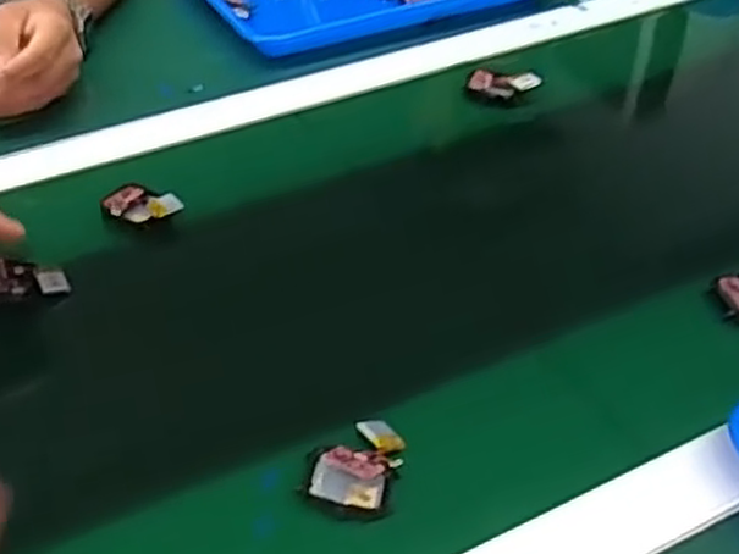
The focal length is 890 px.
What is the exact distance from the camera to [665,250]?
1.666 metres

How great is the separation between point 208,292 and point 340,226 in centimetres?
15.6

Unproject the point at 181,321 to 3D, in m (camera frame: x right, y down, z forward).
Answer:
(-0.164, 0.038, 0.750)

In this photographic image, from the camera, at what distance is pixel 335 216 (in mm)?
871

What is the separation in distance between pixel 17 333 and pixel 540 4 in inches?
23.50

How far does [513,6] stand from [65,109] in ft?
1.463

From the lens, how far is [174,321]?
0.743m

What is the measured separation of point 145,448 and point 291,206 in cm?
29.8

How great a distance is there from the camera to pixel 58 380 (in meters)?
0.652

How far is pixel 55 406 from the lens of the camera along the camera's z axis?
2.121ft

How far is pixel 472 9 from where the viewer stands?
0.868 m

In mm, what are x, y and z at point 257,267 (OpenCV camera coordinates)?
(-108, -8, 827)

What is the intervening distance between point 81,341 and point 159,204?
143 mm

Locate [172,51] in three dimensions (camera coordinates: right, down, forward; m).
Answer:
(-0.183, -0.208, 0.808)

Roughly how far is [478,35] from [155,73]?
0.999 feet

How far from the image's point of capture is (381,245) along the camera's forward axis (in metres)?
0.896

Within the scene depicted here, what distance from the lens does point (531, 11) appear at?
0.910 m

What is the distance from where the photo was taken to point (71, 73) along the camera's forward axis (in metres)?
0.696
